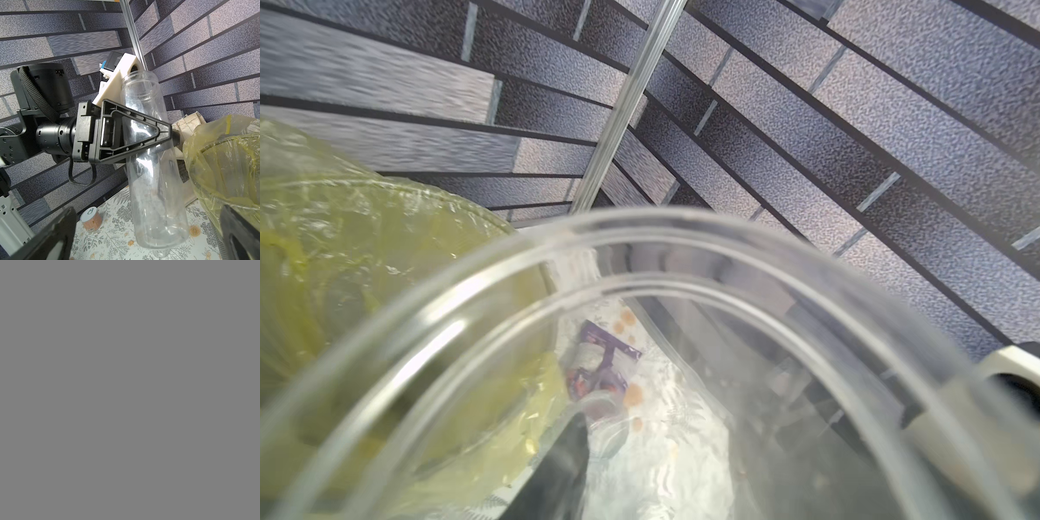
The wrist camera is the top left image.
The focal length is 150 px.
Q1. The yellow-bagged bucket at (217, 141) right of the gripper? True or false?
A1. True.

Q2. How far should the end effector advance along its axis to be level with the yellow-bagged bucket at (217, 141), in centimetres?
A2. The approach-axis offset between the TCP and the yellow-bagged bucket at (217, 141) is 28.6 cm.

